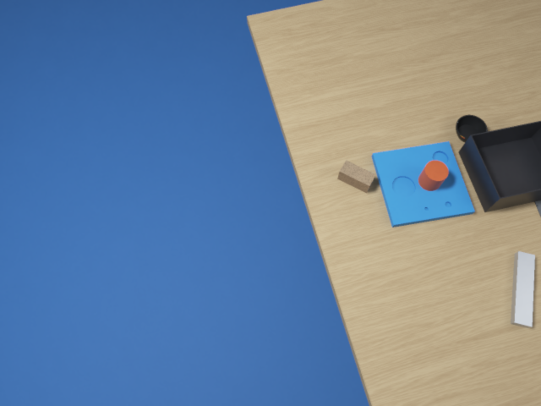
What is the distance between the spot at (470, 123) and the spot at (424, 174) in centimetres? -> 20.6 centimeters.
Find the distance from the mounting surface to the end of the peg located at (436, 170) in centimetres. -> 4.8 centimeters.
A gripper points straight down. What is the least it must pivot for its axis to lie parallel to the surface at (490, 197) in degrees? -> 0°.
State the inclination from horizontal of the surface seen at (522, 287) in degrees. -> 0°.
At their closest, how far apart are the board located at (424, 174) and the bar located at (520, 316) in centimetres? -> 10.9 centimeters.
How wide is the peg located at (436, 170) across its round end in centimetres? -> 4.7 centimeters.
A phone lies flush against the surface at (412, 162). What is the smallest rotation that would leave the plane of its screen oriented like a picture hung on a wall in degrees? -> 90°.
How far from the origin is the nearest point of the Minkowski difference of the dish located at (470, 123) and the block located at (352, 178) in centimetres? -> 21.4 centimeters.
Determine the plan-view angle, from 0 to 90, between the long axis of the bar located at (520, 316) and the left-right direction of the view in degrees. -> 75°.
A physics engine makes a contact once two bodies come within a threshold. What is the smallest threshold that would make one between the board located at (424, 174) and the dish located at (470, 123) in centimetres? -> 2.4 centimeters.
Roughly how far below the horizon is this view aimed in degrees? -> 67°.
